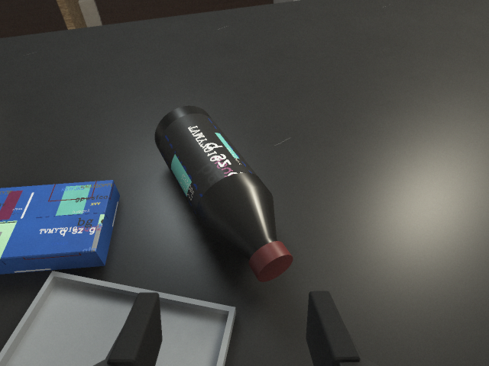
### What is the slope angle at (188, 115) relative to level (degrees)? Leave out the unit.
5

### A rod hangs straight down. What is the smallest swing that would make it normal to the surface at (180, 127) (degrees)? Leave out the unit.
19

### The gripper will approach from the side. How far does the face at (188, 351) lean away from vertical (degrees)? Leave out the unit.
90

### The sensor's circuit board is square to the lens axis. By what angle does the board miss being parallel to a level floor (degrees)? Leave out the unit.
43

